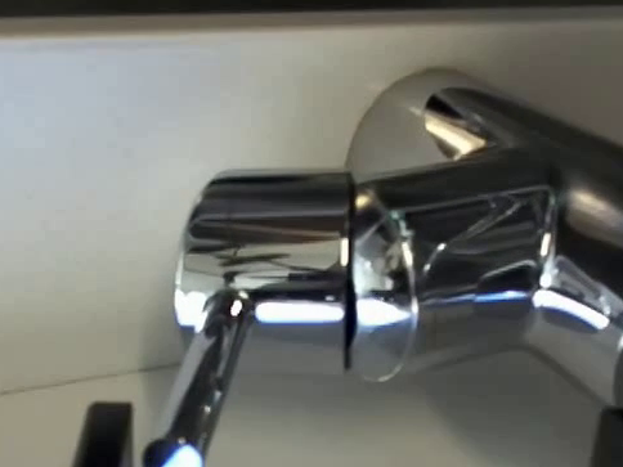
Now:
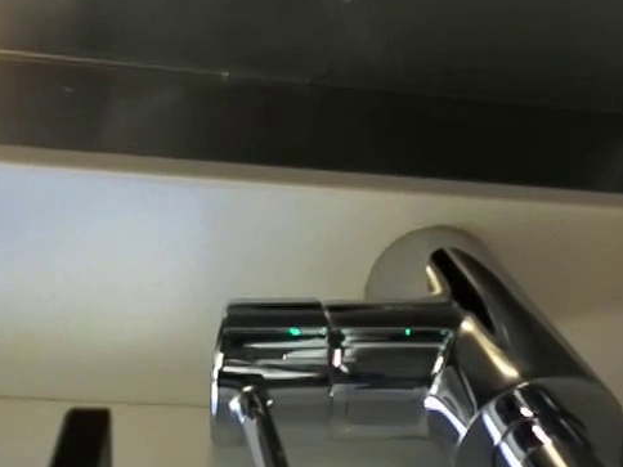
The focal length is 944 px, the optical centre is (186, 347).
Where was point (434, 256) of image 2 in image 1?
[432, 106]
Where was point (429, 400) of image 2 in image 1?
[540, 295]
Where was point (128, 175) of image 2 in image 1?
[10, 42]
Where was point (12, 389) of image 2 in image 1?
out of view
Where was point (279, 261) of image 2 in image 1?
[235, 147]
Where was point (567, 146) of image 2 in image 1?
out of view
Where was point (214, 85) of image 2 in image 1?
out of view
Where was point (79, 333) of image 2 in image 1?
out of view
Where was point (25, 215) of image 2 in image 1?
out of view
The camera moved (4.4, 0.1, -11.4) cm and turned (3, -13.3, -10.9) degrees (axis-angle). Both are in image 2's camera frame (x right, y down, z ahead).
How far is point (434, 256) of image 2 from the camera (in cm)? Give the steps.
Match in image 1: (432, 106)
Lens distortion: small
Corrected for the turn = (432, 106) rotated by (-3, 13.3, 10.9) degrees = (722, 214)
Disparity in x = 722 - 434 = 288 px
Pixels from centre = 722 - 186 = 536 px
Depth = (focal length * move right - pixels from centre * move ahead) / disparity = (944 * 4.4 - 536 * (-11.4)) / 288 = (4153.6 - (-6110.4)) / 288 = 10264 / 288 = 35.6 cm
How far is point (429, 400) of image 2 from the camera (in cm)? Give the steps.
Match in image 1: (540, 295)
Lens distortion: small
Corrected for the turn = (540, 295) rotated by (-3, 13.3, 10.9) degrees = (817, 440)
Disparity in x = 817 - 429 = 388 px
Pixels from centre = 817 - 186 = 631 px
Depth = (focal length * move right - pixels from centre * move ahead) / disparity = (944 * 4.4 - 631 * (-11.4)) / 388 = (4153.6 - (-7193.4)) / 388 = 11347 / 388 = 29.2 cm
